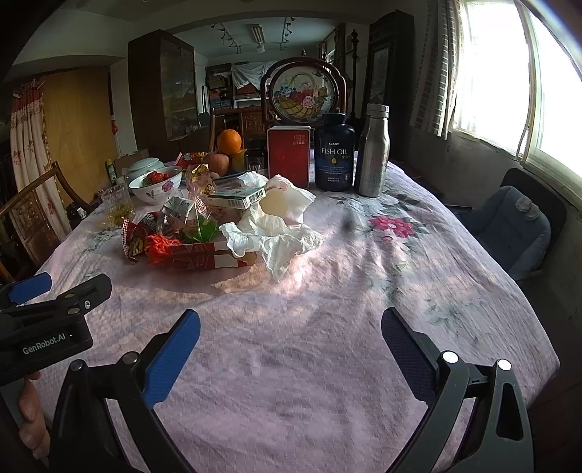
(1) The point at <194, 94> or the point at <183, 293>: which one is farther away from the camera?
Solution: The point at <194, 94>
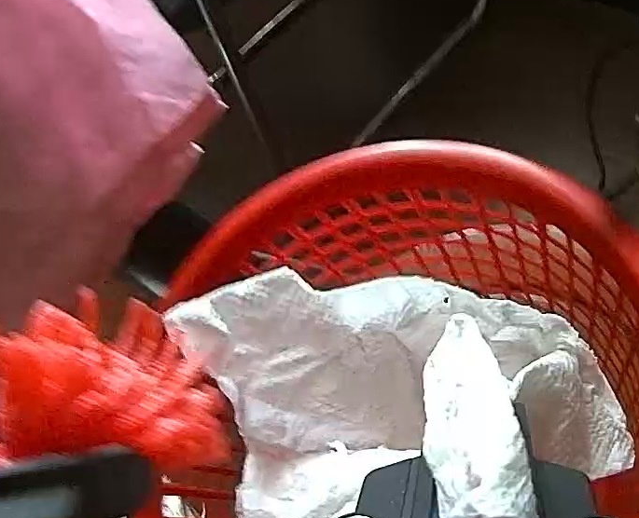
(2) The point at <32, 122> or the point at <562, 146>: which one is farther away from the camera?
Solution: The point at <562, 146>
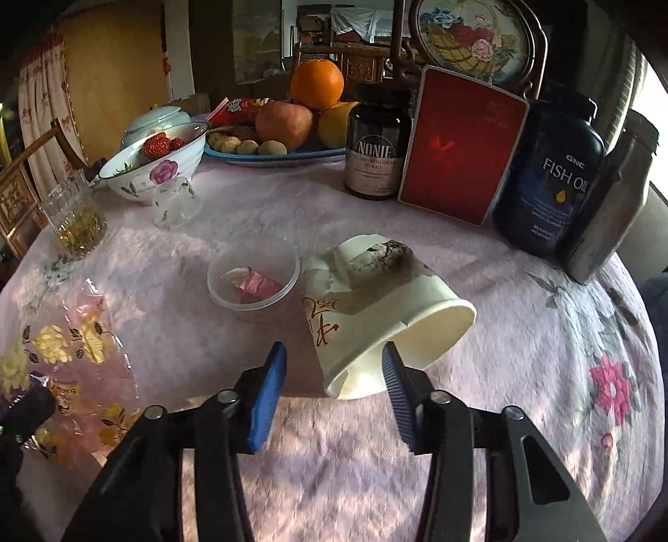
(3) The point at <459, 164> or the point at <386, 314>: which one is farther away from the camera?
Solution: The point at <459, 164>
